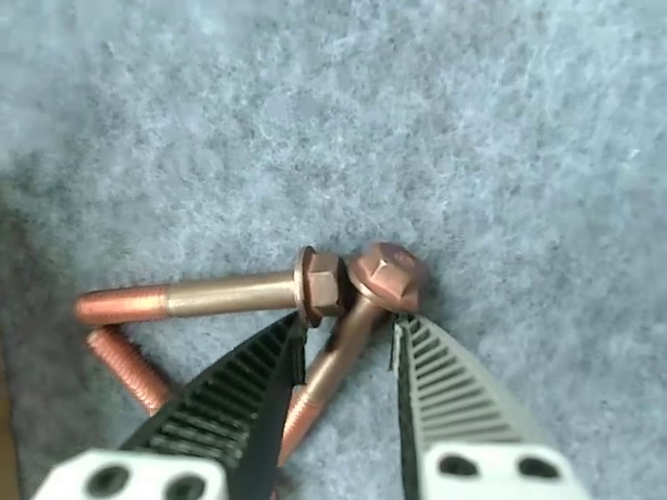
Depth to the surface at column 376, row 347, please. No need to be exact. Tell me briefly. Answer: Around 129 millimetres.
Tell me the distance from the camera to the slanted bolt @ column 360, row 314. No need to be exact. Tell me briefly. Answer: 116 millimetres, roughly.
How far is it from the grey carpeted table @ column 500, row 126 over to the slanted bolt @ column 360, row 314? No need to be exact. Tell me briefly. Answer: approx 55 millimetres
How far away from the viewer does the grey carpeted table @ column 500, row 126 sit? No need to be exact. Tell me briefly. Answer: Roughly 109 millimetres from the viewpoint.
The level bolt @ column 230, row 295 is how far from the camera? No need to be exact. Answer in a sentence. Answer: I'd say 120 millimetres.
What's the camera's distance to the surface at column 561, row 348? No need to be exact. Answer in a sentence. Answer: The surface at column 561, row 348 sits about 123 millimetres away.
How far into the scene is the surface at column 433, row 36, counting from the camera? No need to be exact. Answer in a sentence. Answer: The depth is 105 millimetres.
